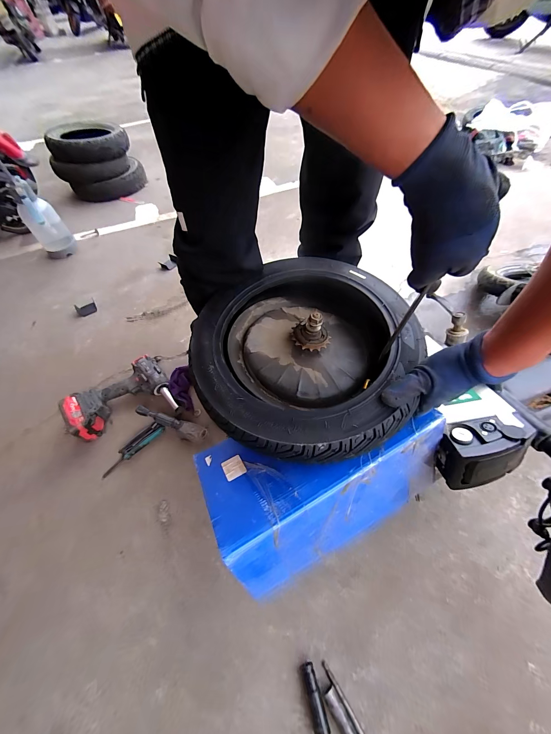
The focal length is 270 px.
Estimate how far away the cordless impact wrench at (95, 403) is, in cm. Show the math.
Opposite edges: (65, 426), (165, 374)
Real span across the view ~ 30.4 cm
Span in pixels = sqrt((165 - 65)**2 + (426 - 374)**2) = 113 px
Depth = focal length * real span / span in pixels = 270 * 30.4 / 113 = 72.6 cm
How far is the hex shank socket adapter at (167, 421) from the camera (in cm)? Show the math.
Opposite edges: (136, 411), (206, 435)
Real span across the view ~ 18.9 cm
Span in pixels = sqrt((206 - 136)**2 + (435 - 411)**2) = 74 px
Depth = focal length * real span / span in pixels = 270 * 18.9 / 74 = 69.0 cm
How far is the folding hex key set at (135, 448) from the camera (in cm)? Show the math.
Opposite edges: (102, 477), (164, 427)
Real span across the view ~ 19.9 cm
Span in pixels = sqrt((164 - 102)**2 + (477 - 427)**2) = 80 px
Depth = focal length * real span / span in pixels = 270 * 19.9 / 80 = 67.2 cm
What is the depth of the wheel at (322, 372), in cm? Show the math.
Opposite edges: (188, 356), (426, 356)
Real span across the view ~ 36.7 cm
Span in pixels = 426 - 188 = 238 px
Depth = focal length * real span / span in pixels = 270 * 36.7 / 238 = 41.6 cm
